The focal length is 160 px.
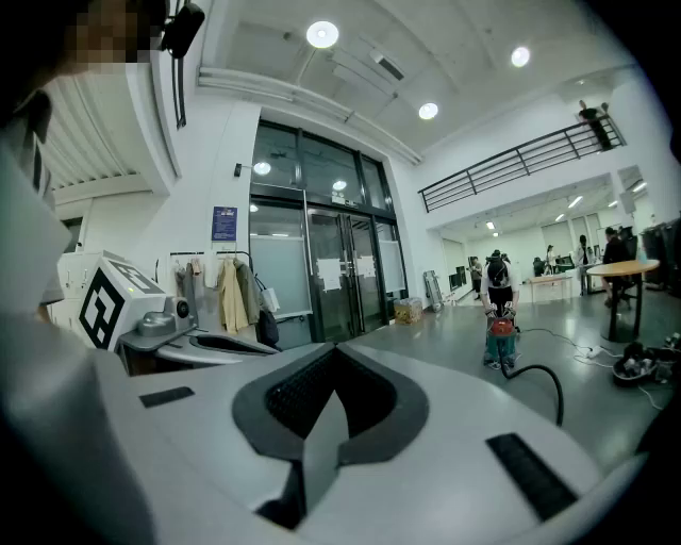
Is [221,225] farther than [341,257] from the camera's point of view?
No

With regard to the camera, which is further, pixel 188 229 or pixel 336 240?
pixel 336 240

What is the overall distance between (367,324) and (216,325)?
270.9 centimetres

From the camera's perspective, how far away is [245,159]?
2.026 m

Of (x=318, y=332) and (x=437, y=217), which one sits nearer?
(x=318, y=332)

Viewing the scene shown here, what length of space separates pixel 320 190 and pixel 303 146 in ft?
3.926

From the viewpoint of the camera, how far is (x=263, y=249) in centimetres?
237.9

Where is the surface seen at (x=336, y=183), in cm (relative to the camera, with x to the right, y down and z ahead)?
(2.3, -191.3, 348.9)

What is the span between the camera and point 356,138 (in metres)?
3.544

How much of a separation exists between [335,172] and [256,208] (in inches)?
83.83

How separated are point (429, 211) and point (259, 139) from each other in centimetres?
507.2

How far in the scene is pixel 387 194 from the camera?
4.437 meters

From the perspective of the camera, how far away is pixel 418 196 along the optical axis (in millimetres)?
4834

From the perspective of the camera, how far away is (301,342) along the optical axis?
253.5cm

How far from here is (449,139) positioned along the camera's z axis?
369.3 centimetres

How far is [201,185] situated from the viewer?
1.661m

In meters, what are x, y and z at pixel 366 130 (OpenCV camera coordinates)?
(0.811, -3.582, 3.469)

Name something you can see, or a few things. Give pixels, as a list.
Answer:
- hose (558, 386)
- vacuum (500, 330)
